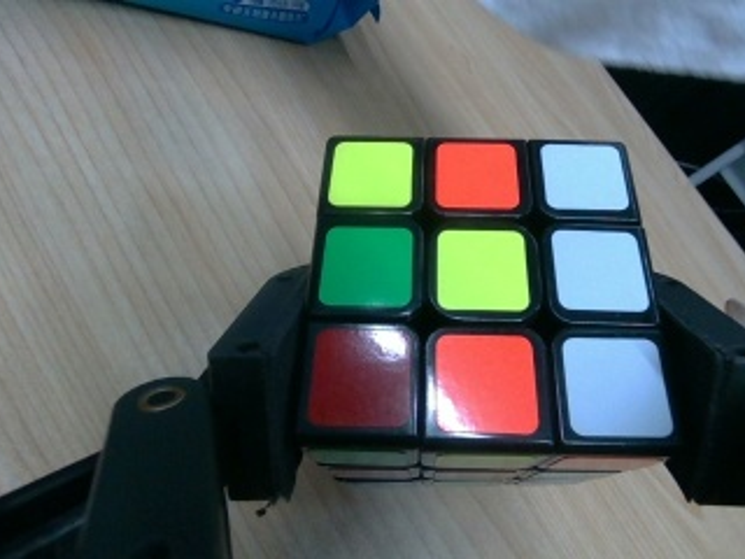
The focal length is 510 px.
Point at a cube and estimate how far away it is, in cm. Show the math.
Location: (480, 292)
Opposite edges: (308, 310), (657, 310)
Apparent size = 657 − 308 = 349 px
True size ≈ 4.9 cm
Depth = focal length × true size / apparent size = 510 × 4.9 / 349 = 7.2 cm
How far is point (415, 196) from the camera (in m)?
0.079
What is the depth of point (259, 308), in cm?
7.2
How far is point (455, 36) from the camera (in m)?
0.318
